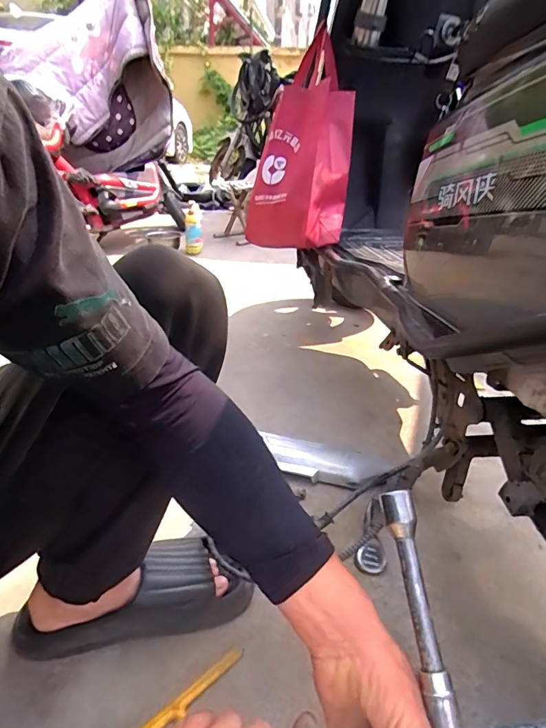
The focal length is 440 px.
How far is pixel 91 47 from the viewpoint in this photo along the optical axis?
1826mm

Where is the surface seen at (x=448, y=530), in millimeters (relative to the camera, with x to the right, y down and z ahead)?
(286, 270, 719)

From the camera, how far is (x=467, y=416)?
62.8 cm

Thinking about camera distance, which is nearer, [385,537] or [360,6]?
[385,537]

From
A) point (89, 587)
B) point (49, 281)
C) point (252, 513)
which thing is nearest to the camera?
point (49, 281)

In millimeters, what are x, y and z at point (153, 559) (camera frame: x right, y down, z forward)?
(-154, 250, 567)

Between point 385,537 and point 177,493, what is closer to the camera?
point 177,493

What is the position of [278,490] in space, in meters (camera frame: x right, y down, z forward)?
(0.004, 0.100, 0.348)

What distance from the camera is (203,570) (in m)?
0.581

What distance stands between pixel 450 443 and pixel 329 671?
16.17 inches

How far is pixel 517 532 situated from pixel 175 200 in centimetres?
212.9

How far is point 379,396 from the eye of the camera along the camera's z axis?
1.079 m

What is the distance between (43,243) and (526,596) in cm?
72.0

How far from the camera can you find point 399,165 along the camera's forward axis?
1064mm

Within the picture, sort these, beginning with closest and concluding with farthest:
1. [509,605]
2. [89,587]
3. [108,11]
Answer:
[89,587]
[509,605]
[108,11]

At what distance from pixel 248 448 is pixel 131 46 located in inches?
80.06

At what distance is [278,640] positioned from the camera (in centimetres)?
56.0

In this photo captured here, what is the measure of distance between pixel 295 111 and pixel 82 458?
826mm

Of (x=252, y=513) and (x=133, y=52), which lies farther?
(x=133, y=52)

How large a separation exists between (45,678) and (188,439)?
406 millimetres

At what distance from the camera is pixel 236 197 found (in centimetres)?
238.9

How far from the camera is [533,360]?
0.411 metres

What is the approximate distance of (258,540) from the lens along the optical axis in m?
0.337
